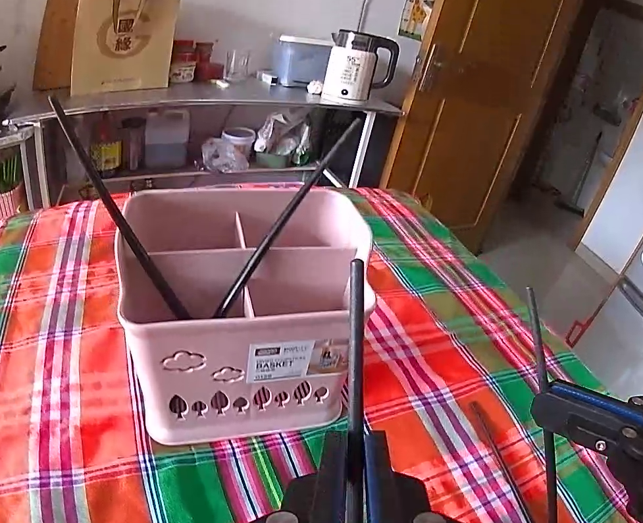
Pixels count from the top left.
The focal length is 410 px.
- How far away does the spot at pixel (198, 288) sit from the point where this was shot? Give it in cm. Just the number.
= 24.0
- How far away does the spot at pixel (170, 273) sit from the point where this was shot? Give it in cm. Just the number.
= 22.9
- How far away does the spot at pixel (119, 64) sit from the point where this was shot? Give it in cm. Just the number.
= 100.2
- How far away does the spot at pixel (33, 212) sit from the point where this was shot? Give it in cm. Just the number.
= 45.8
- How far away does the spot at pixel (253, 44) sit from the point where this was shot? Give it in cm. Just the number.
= 137.2
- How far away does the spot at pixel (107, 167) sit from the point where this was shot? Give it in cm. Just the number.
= 127.3
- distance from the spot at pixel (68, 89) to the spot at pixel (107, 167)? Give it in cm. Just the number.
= 33.5
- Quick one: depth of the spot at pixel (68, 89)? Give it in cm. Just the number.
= 106.9
